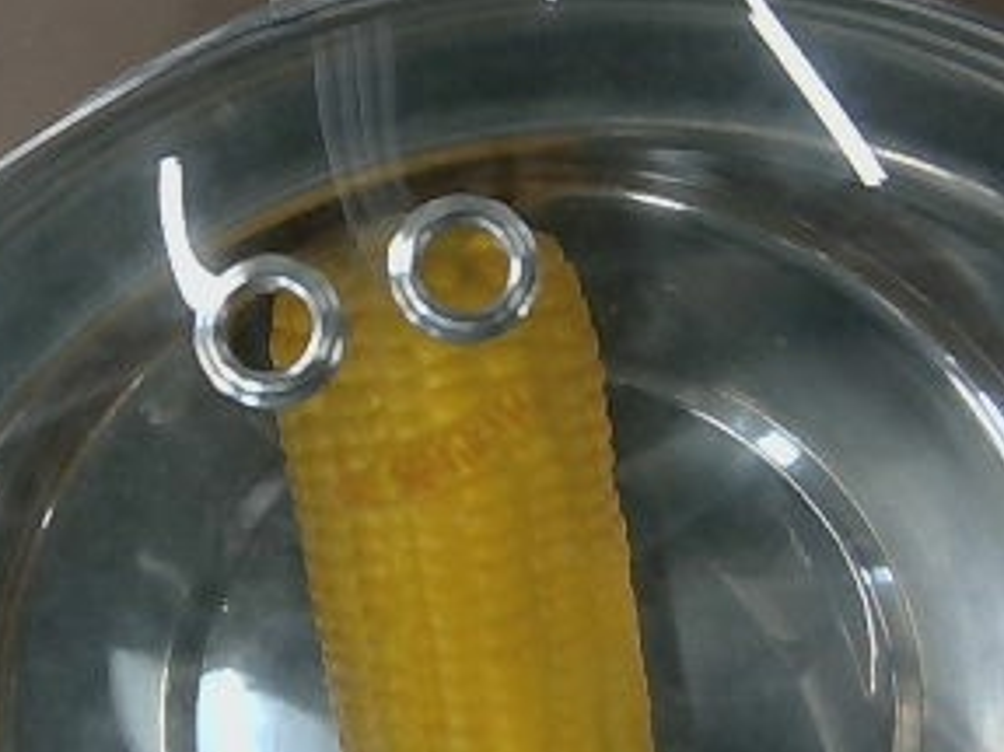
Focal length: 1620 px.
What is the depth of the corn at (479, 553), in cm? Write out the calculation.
Physical size: about 5.0 cm
Edge pixels: (309, 582), (623, 530)
Apparent size = sqrt((623 - 309)^2 + (582 - 530)^2) = 318 px
Depth = focal length * physical size / apparent size = 1620 * 5.0 / 318 = 25.5 cm
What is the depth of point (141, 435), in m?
0.27
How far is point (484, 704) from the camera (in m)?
0.24
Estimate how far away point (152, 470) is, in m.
0.28
